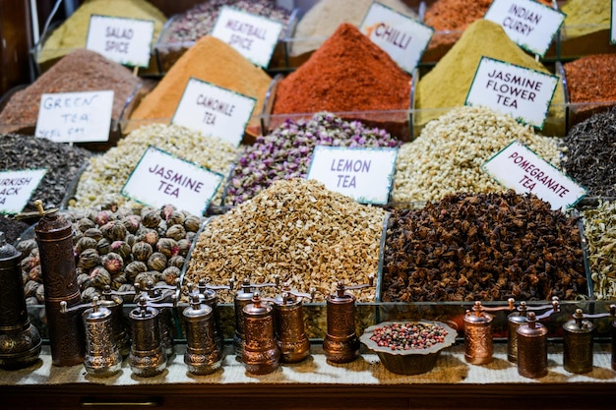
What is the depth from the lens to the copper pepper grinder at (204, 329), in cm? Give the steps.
Edges: (198, 294), (201, 375)
True span across the line of sight ≈ 20.5 cm
Span in pixels = sqrt((201 - 198)^2 + (375 - 294)^2) = 81 px
Focal length ≈ 780 px
Depth = focal length * true span / span in pixels = 780 * 20.5 / 81 = 197.4 cm
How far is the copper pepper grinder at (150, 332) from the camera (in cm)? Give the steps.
Edges: (143, 296), (144, 377)
True span across the line of sight ≈ 20.4 cm
Span in pixels = sqrt((144 - 143)^2 + (377 - 296)^2) = 81 px
Depth = focal length * true span / span in pixels = 780 * 20.4 / 81 = 196.4 cm
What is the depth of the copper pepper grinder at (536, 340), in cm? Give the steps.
Edges: (554, 302), (542, 377)
True span across the line of sight ≈ 17.9 cm
Span in pixels = sqrt((554 - 542)^2 + (377 - 302)^2) = 76 px
Depth = focal length * true span / span in pixels = 780 * 17.9 / 76 = 183.7 cm
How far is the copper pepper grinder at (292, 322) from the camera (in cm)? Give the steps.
Edges: (289, 289), (293, 363)
True span across the line of sight ≈ 18.9 cm
Span in pixels = sqrt((293 - 289)^2 + (363 - 289)^2) = 74 px
Depth = focal length * true span / span in pixels = 780 * 18.9 / 74 = 199.2 cm
